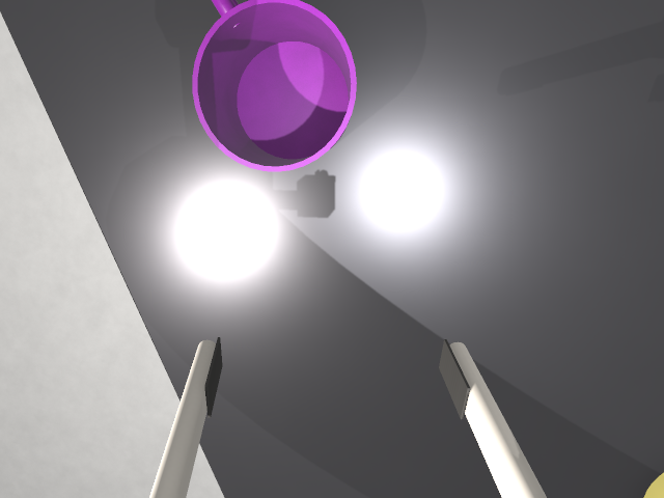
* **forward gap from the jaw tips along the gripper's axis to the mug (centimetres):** 25
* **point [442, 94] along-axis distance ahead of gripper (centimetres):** 24
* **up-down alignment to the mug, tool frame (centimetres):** 5 up
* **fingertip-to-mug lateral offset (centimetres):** 3 left
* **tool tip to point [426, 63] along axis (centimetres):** 25
